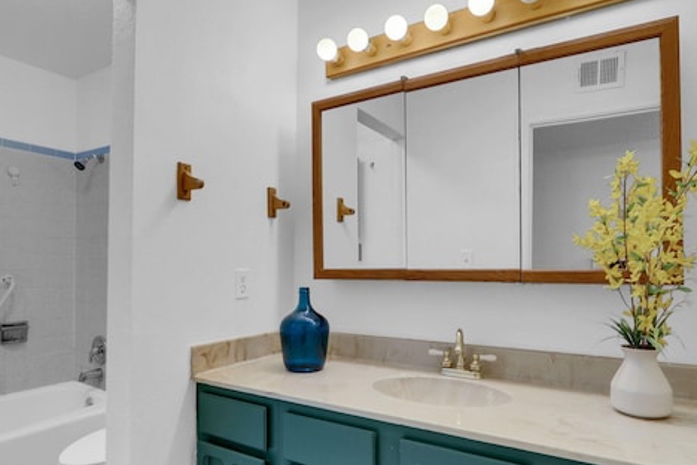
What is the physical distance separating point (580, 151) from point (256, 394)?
4.02 ft

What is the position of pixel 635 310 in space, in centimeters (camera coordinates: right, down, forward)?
(72, 20, 109)

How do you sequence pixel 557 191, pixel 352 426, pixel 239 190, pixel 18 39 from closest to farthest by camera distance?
pixel 352 426 < pixel 557 191 < pixel 239 190 < pixel 18 39

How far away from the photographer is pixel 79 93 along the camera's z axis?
3202 mm

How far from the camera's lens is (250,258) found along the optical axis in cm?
173

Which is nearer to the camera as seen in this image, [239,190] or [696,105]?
[696,105]

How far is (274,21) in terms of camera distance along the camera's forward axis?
6.24ft

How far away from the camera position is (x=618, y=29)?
135 centimetres

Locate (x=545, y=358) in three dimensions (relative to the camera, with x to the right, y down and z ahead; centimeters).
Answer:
(62, 40, 138)

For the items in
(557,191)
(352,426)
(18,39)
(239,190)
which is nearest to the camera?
(352,426)

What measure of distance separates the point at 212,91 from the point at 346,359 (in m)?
1.11

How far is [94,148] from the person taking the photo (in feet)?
10.2

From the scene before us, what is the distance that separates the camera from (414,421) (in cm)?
104

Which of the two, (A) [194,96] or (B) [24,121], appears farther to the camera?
(B) [24,121]

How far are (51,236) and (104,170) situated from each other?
0.59 m

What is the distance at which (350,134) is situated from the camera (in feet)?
5.96

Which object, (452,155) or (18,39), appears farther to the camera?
(18,39)

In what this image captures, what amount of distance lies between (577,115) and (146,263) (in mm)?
1387

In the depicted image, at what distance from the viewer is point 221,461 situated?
54.5 inches

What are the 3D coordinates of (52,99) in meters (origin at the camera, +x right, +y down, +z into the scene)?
(-2.01, -0.90, 3.10)

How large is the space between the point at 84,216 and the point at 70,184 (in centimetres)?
26

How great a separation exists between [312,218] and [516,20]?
103 centimetres

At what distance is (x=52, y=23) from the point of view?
2.48 metres
